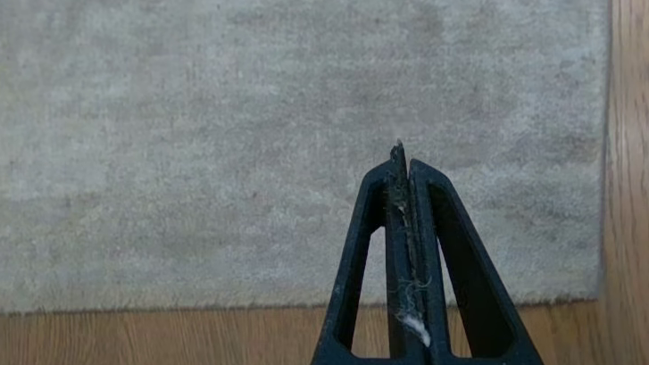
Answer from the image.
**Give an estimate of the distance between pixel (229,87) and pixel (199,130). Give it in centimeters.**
5 centimeters or so.

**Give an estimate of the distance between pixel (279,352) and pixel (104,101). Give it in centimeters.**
31 centimeters or so.

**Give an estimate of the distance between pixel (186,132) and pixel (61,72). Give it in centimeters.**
14 centimeters or so.

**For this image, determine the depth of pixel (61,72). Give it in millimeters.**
It's roughly 601 millimeters from the lens.

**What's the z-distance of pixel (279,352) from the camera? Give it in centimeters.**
Close to 59 centimeters.

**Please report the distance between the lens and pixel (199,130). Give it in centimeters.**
About 59 centimeters.

